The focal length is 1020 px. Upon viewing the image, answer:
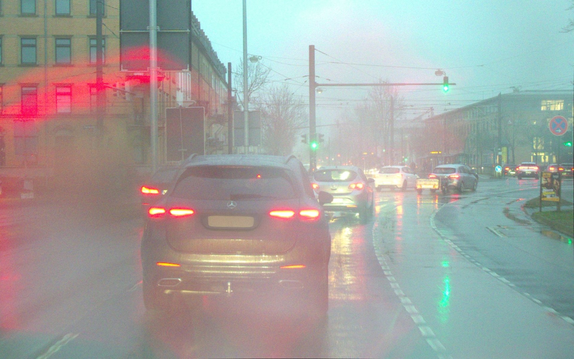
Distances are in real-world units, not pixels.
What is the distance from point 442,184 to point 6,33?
34631 millimetres

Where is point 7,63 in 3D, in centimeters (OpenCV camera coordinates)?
(-1926, -774, 7107)

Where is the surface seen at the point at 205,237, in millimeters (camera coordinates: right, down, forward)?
(-719, 551, 9205)

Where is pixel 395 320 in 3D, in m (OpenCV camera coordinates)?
(1.01, 1.31, 9.35)

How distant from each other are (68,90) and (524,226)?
47203 millimetres

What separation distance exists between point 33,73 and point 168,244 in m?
64.4

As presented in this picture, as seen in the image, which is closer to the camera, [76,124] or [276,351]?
[276,351]

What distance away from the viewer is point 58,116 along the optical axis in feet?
235

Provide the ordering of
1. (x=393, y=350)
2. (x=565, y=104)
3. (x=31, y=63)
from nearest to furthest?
(x=393, y=350) → (x=565, y=104) → (x=31, y=63)

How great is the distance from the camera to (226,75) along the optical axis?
9259 mm

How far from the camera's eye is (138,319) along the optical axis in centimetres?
920

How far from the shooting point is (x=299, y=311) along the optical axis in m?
9.18

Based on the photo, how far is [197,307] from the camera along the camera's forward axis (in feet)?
30.4

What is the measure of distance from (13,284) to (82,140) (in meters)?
60.0

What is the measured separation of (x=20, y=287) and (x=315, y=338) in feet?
17.0

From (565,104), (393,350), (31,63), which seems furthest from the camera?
(31,63)

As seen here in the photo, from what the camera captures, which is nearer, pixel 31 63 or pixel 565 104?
pixel 565 104

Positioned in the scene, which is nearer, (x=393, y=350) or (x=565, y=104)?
(x=393, y=350)

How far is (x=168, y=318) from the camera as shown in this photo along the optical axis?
30.3 feet

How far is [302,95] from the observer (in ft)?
30.5

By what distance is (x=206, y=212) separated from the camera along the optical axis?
931 centimetres

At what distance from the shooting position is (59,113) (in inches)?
2815

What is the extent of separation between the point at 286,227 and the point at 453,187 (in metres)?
44.2
